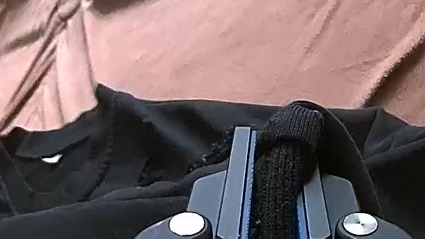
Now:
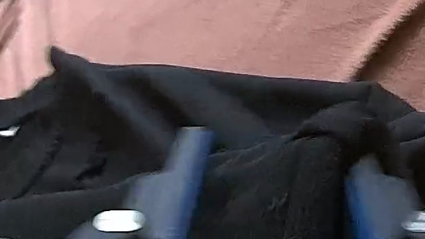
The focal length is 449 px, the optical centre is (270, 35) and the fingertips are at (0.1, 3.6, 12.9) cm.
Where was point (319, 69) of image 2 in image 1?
[336, 100]
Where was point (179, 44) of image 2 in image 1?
[217, 83]
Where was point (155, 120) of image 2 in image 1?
[201, 146]
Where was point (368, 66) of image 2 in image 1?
[374, 97]
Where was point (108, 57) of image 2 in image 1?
[151, 94]
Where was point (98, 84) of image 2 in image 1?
[147, 115]
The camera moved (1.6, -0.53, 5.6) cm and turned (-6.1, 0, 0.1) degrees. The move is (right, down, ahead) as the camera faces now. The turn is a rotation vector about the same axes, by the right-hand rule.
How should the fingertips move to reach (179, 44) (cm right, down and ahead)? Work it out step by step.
Match in image 1: (217, 83)
Lens distortion: small
Without the rotation = (217, 83) rotated by (6.1, 0, -0.1) degrees = (217, 35)
Shift in x = 217 - 179 = 38 px
Pixels from centre = 217 - 270 = -53 px
Depth = (focal length * move right - pixels from centre * move ahead) / shift = (449 * 1.6 - (-53) * 5.6) / 38 = (718.4 - (-296.8)) / 38 = 1015.2 / 38 = 26.7 cm
Right of the camera = (x - centre x) * depth / focal length = (179 - 270) * 26.7 / 449 = -5.4 cm
Down from the camera = (y - centre y) * depth / focal length = (44 - 35) * 26.7 / 449 = 0.5 cm
From the fingertips = (right, down, depth) - fingertips = (-5.4, 0.5, 26.7) - (0.1, 3.6, 12.9) = (-5.5, -3.1, 13.8) cm
Would closing now pinch that exact spot? no
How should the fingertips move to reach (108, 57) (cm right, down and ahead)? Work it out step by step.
Match in image 1: (151, 94)
Lens distortion: too large to triangulate
Estimated depth ≈ 29.1 cm
Right of the camera ≈ -11.0 cm
Down from the camera ≈ 1.5 cm
From the fingertips = (right, down, depth) - fingertips = (-11.0, 1.5, 29.1) - (0.1, 3.6, 12.9) = (-11.1, -2.1, 16.2) cm
Would closing now pinch that exact spot? no
